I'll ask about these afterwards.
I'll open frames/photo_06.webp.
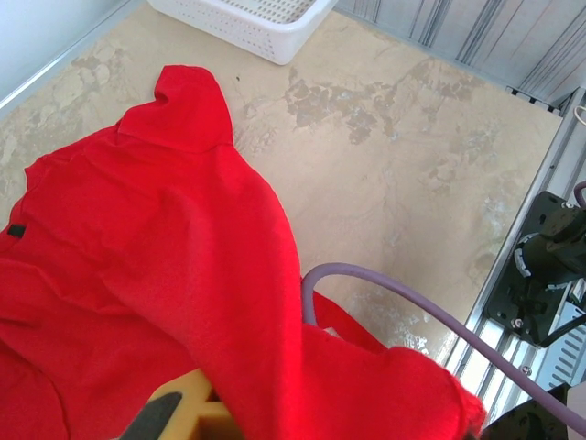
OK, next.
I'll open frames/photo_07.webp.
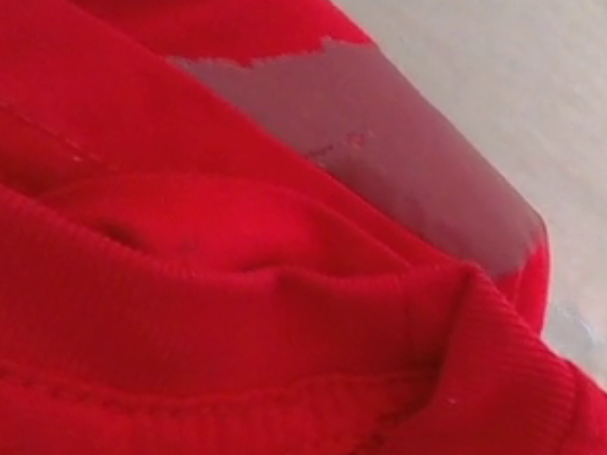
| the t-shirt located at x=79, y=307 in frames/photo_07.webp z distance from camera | 86 mm |
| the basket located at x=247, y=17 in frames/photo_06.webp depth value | 467 mm |
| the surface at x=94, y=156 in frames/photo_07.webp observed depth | 100 mm |
